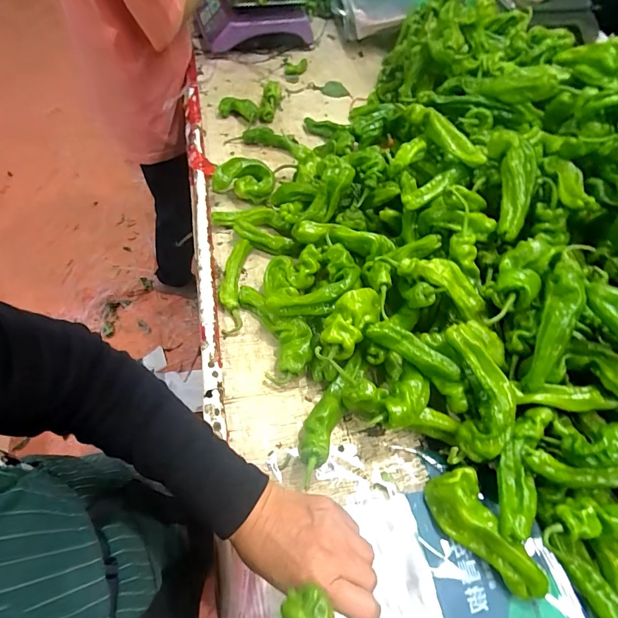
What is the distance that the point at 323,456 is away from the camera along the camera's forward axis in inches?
17.07

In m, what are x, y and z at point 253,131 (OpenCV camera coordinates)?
(-0.119, -0.363, 0.809)

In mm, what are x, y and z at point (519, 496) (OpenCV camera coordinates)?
(218, 199, 419)

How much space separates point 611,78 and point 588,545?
0.687 m

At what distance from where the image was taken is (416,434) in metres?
0.506

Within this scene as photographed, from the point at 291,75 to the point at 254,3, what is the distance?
167mm

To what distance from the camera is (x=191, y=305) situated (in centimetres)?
147.9

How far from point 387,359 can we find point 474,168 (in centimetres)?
31.6

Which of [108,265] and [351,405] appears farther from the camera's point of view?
[108,265]

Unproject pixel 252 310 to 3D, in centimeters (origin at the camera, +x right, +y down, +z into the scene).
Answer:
(-8.8, 0.4, 58.2)

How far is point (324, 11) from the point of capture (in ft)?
3.983

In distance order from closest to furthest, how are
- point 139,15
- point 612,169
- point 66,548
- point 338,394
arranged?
point 66,548, point 338,394, point 612,169, point 139,15

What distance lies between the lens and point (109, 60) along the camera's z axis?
91.6cm

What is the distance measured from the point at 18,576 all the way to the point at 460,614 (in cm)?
40.7

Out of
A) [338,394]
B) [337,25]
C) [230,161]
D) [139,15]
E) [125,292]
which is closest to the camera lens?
[338,394]

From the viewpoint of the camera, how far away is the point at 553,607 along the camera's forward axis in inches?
16.08

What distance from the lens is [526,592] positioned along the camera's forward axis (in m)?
0.398

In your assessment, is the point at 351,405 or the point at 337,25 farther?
the point at 337,25

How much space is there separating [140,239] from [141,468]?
58.32 inches

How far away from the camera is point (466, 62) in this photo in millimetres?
798

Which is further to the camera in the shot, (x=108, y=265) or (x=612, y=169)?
(x=108, y=265)

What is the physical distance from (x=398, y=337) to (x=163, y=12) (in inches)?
30.02

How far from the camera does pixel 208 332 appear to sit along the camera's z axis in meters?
0.530
